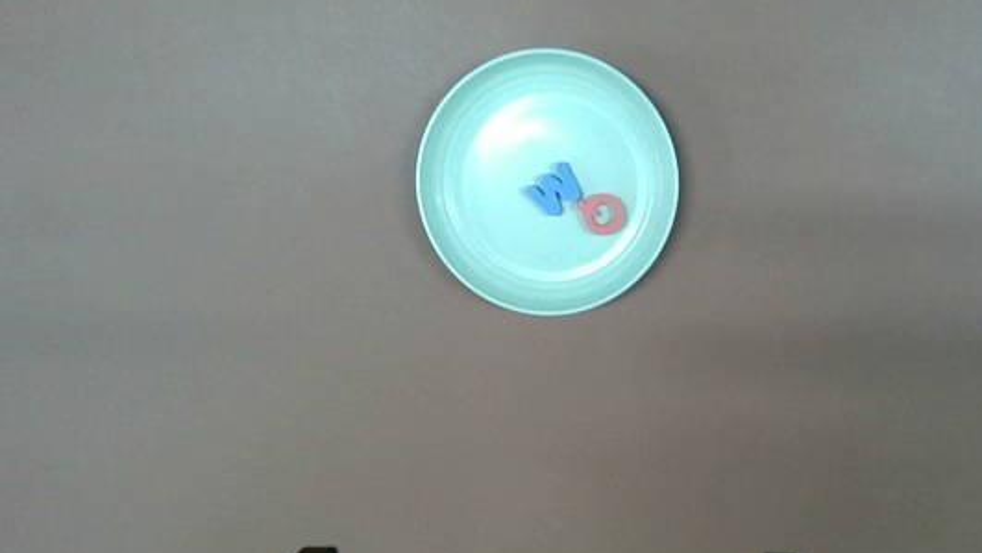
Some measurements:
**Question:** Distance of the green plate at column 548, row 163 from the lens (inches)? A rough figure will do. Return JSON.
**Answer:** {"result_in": 22}

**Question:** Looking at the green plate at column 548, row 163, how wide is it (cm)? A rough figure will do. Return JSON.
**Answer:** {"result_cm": 20}

